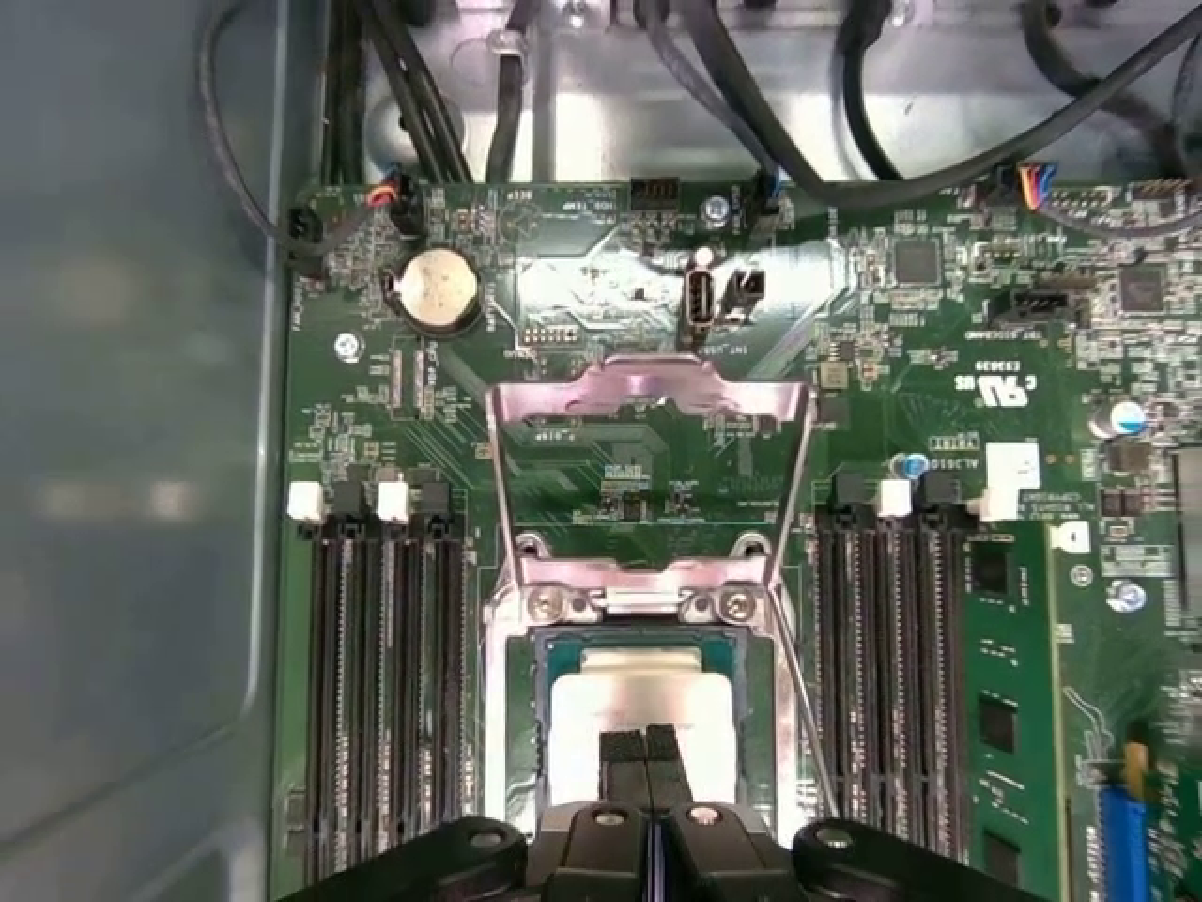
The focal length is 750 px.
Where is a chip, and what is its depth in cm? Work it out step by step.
Location: (1140, 282)
Edges: (1141, 264), (1141, 312)
Size in the image = 312 − 264 = 48 px
Physical size ≈ 1.3 cm
Distance = focal length × physical size / size in the image = 750 × 1.3 / 48 = 20.3 cm
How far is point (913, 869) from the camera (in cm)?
9.7
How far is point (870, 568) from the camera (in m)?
0.182
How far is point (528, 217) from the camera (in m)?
0.195
